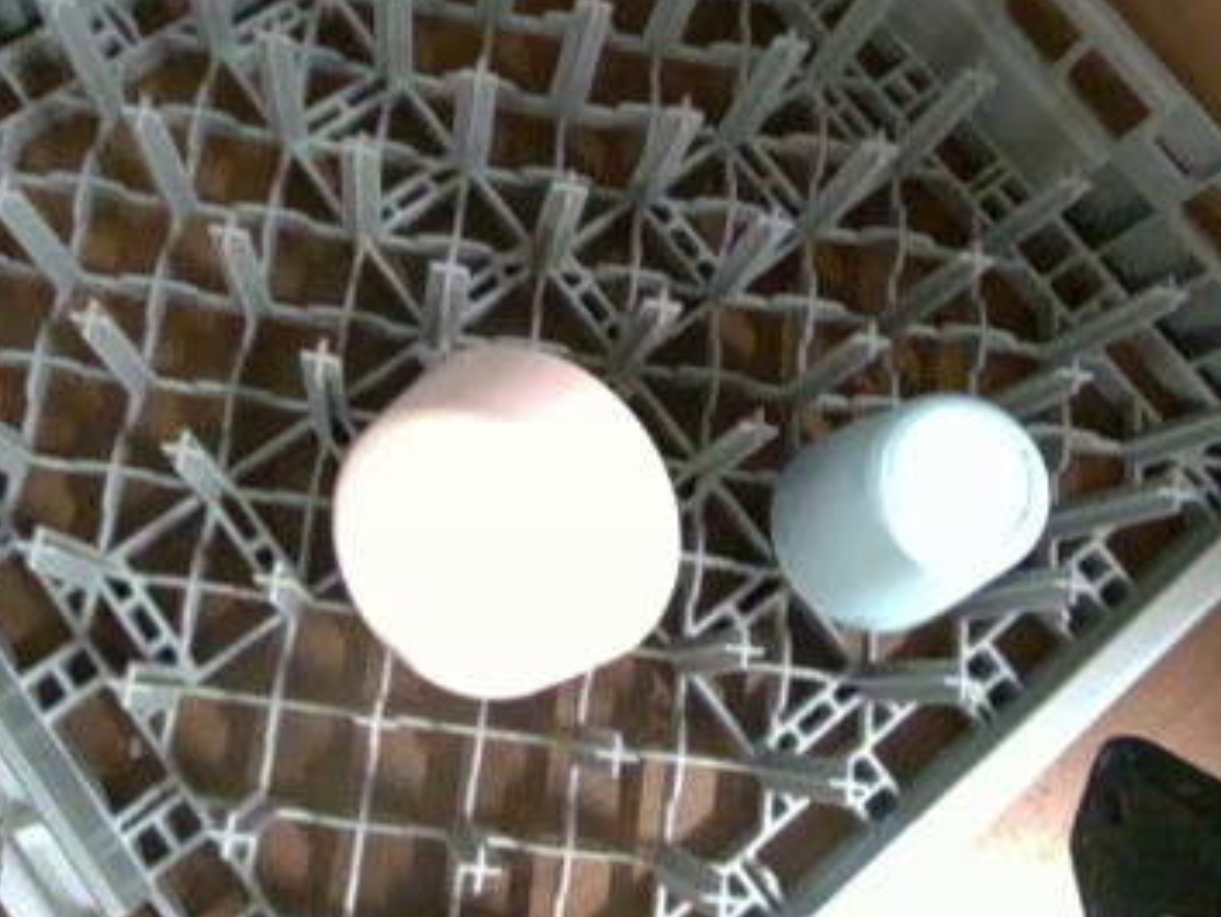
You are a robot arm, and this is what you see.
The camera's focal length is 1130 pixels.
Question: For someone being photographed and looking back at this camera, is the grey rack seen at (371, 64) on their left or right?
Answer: right

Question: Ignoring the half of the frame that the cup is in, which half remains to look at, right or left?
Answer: left

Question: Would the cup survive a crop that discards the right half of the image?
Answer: no

